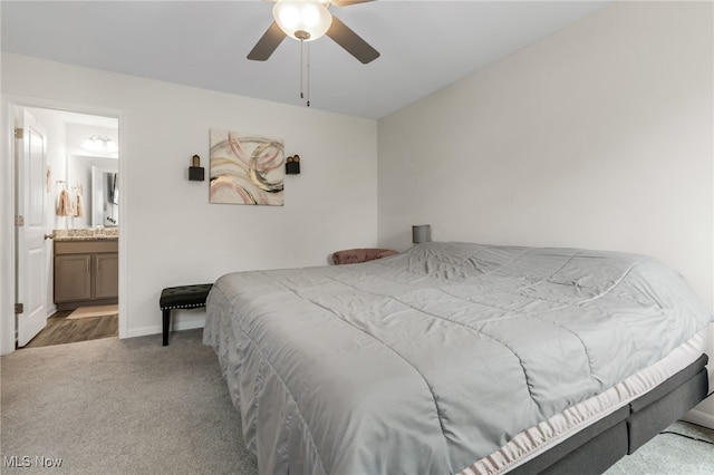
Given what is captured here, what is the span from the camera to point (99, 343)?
9.73 ft

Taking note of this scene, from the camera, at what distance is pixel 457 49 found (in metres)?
2.69

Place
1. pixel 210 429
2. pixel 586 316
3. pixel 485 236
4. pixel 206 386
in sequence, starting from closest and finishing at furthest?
pixel 586 316
pixel 210 429
pixel 206 386
pixel 485 236

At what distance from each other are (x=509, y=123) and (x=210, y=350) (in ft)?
10.6

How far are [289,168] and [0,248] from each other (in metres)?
2.61

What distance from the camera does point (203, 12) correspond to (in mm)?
2229

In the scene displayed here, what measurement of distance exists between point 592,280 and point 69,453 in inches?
110

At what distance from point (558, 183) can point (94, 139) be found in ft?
19.3

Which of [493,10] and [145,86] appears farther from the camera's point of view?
[145,86]

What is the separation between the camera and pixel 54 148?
13.4 ft

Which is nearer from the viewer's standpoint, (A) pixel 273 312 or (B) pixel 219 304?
(A) pixel 273 312

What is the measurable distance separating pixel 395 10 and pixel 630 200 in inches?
77.8

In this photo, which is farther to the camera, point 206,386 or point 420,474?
point 206,386

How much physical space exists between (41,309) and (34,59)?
2372 millimetres

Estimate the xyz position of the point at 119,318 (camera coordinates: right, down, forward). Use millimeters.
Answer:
(-2267, 773, 3111)

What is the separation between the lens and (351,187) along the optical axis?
171 inches

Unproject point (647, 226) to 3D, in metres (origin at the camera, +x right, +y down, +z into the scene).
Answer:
(1.78, -0.06, 1.99)

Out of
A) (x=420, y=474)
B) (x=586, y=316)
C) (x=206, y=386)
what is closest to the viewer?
(x=420, y=474)

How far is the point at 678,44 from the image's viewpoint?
1869 mm

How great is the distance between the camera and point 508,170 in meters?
2.79

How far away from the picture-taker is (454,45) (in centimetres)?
262

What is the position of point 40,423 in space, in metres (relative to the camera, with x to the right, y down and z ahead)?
(-1.71, 1.00, 1.76)

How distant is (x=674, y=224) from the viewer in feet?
6.19
